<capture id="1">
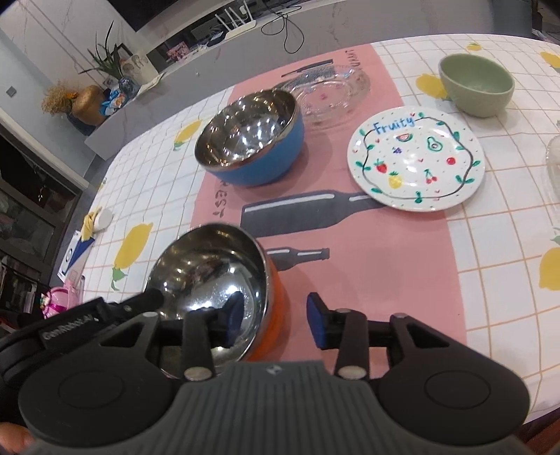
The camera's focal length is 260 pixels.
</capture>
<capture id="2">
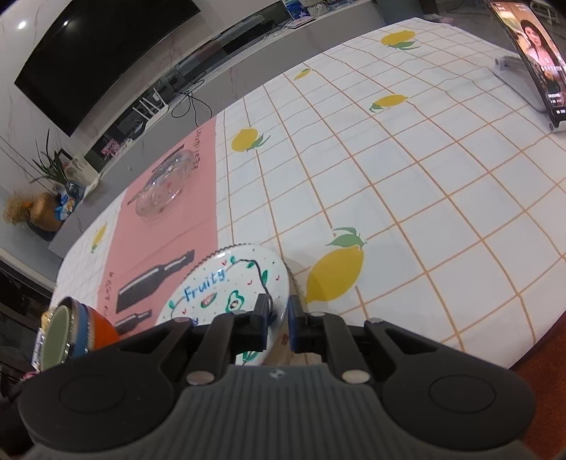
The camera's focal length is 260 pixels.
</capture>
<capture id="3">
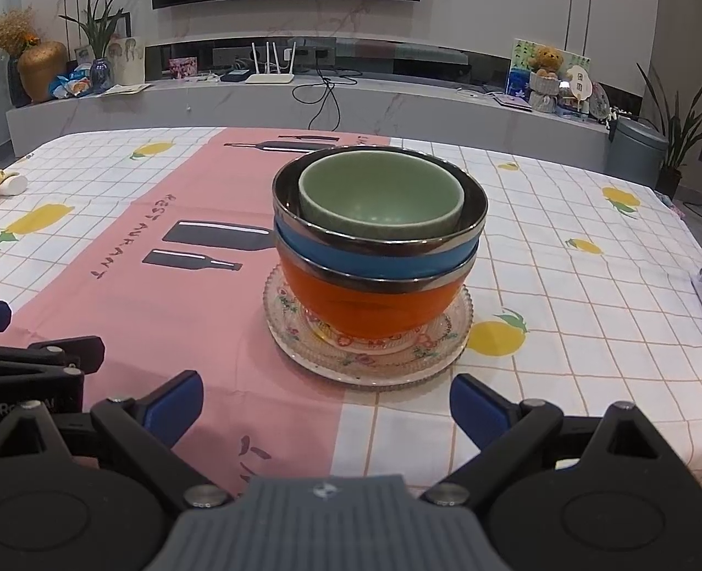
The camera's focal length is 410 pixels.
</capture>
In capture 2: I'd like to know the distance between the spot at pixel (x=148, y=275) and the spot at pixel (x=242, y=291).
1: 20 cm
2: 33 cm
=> 1
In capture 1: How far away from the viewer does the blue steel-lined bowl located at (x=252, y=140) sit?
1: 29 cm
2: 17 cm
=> 1
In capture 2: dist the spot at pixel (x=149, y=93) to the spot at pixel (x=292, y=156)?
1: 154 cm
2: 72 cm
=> 1
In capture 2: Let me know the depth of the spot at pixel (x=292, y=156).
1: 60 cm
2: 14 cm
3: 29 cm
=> 3
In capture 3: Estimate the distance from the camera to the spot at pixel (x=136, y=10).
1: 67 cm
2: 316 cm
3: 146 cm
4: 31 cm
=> 3
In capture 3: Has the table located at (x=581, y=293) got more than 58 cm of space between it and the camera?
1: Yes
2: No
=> 2
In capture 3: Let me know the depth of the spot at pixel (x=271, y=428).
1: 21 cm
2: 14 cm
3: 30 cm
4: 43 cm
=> 1
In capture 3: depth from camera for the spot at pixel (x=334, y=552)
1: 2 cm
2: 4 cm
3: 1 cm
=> 2
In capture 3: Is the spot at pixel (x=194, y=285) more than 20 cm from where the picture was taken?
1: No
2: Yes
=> 2
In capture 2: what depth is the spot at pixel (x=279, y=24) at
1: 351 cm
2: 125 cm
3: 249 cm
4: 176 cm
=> 2
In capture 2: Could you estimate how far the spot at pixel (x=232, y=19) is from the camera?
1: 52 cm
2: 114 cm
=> 2
